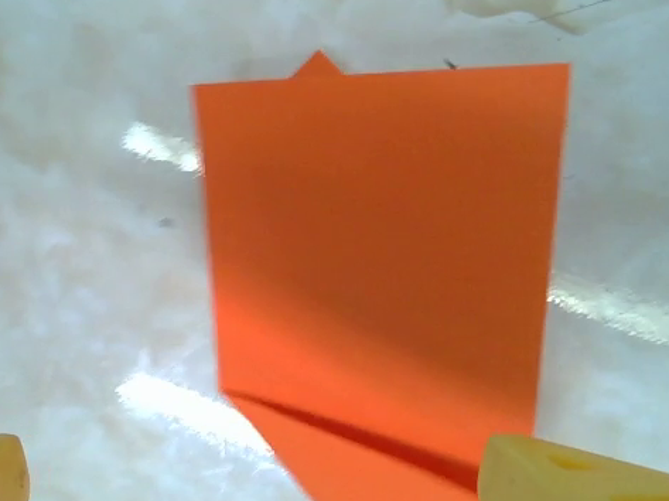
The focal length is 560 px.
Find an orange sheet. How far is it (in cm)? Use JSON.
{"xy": [382, 205], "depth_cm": 16.7}
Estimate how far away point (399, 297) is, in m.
0.168
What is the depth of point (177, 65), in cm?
17.7
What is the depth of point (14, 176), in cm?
19.2
